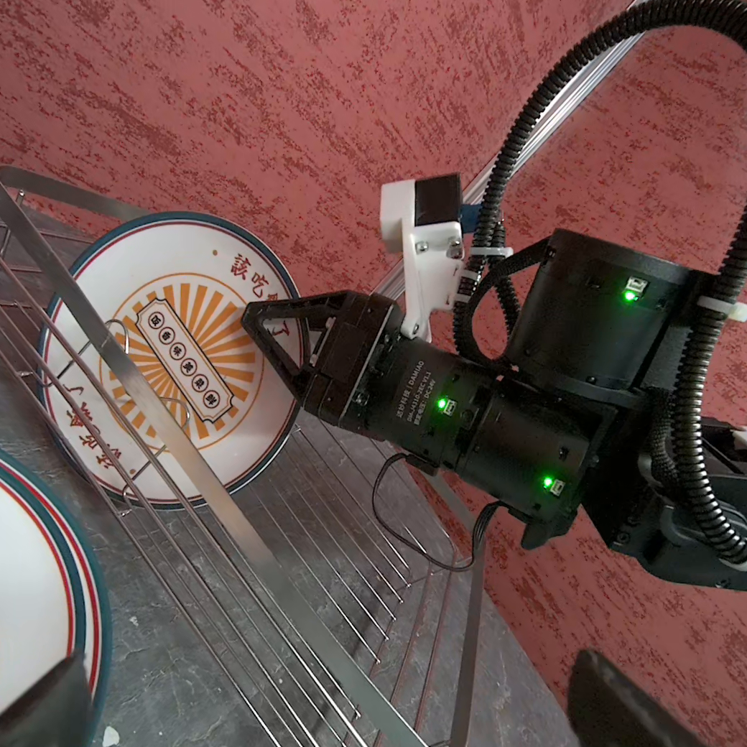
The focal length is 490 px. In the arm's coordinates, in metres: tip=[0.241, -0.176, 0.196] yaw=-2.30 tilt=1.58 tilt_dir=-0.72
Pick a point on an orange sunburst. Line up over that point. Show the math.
Orange sunburst: pixel (215, 327)
Where the gripper would land: below the image
Error right in the image ≈ -0.046 m
Error up in the image ≈ 0.251 m
Image right, in the arm's axes = (cos(yaw), sin(yaw)) = (cos(-2.30), sin(-2.30)) = (-0.666, -0.746)
Image up, in the arm's axes = (-sin(yaw), cos(yaw)) = (0.746, -0.666)
Move = error right · image right + error up · image up = -0.046 · (-0.666, -0.746) + 0.251 · (0.746, -0.666) = (0.218, -0.133) m
Target = tip + move = (0.241, -0.176) + (0.218, -0.133) = (0.459, -0.309) m
Length of the move = √(0.218² + (-0.133)²) = 0.255 m
Lined up before moving (within 0.02 m)? 0.255 ≥ 0.02, so no
